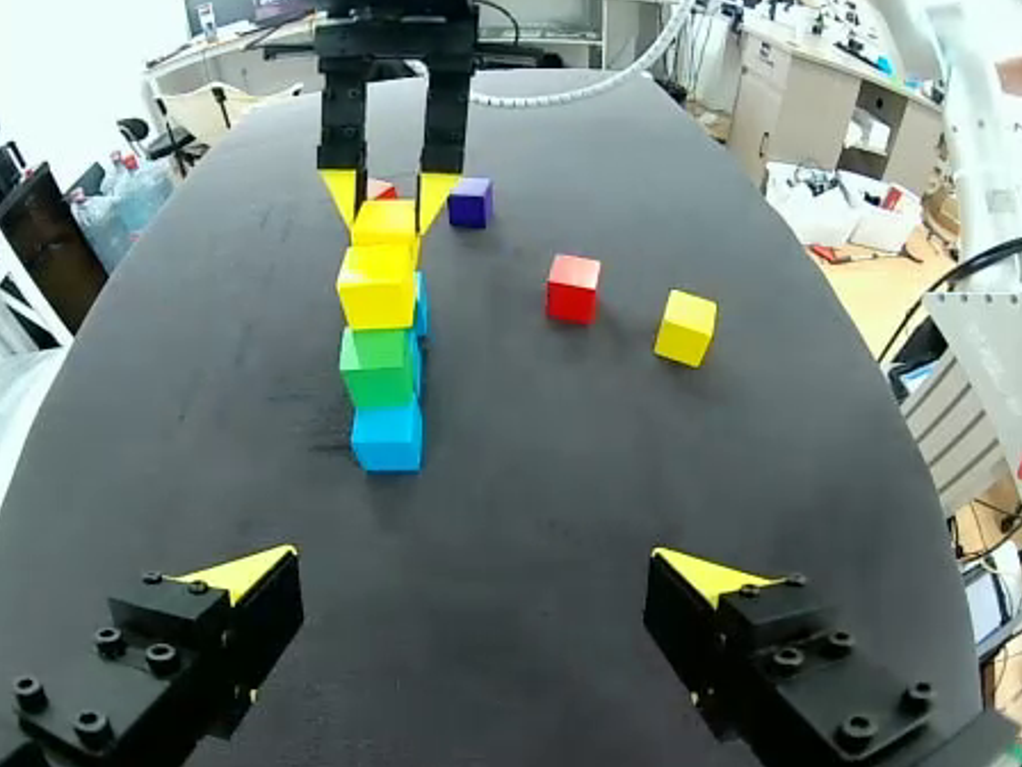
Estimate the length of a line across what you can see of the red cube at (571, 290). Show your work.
Real span ≈ 4.2 cm
Endpoints: (568, 320), (576, 256)
Apparent span = √((576 − 568)² + (320 − 256)²) = 64 px
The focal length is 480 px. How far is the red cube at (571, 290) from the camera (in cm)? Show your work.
Distance from the camera = focal length × real span / apparent span = 480 × 4.2 / 64 = 31.5 cm
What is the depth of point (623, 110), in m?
0.54
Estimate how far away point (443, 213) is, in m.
0.40
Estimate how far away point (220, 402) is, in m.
0.28
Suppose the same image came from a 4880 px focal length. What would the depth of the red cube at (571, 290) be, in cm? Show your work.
Distance from the camera = focal length × real span / apparent span = 4880 × 4.2 / 64 = 320.2 cm
